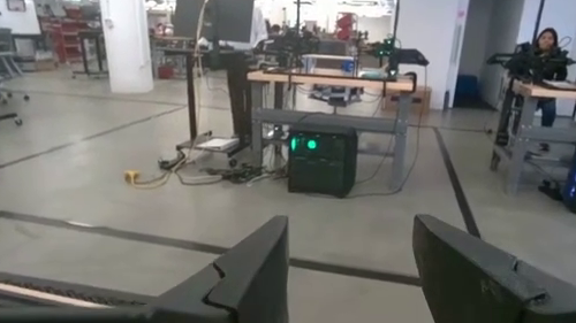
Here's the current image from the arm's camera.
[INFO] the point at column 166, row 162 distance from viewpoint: 3.23 meters
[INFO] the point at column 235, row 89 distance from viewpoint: 3.24 meters
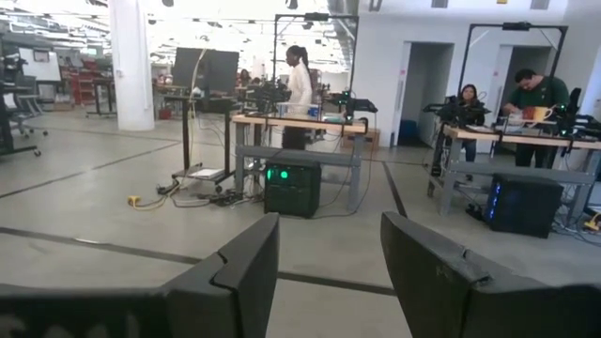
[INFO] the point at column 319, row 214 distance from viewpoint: 2.84 meters
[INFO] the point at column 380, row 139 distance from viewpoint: 5.95 meters
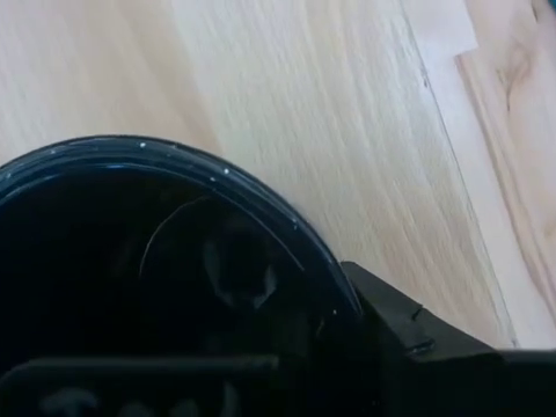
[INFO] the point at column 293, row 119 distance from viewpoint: 0.15 meters
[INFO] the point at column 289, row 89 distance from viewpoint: 0.15 meters
